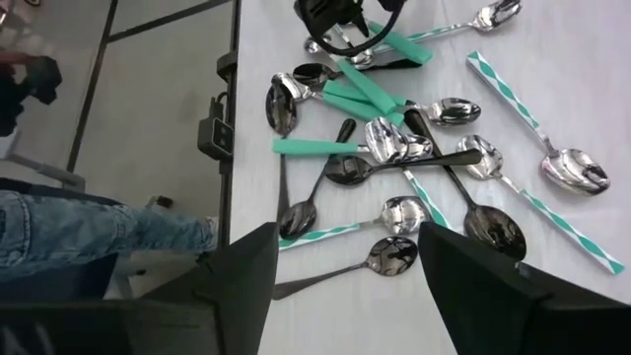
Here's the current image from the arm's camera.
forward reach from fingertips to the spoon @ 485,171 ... 22 cm.
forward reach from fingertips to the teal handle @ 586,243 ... 15 cm.
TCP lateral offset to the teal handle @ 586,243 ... 24 cm right.
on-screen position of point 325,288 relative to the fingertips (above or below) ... Below.
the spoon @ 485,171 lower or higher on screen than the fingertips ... Higher.
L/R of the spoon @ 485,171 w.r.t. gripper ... Right.
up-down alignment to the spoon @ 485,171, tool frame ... 5 cm down.
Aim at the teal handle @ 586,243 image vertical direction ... Down.
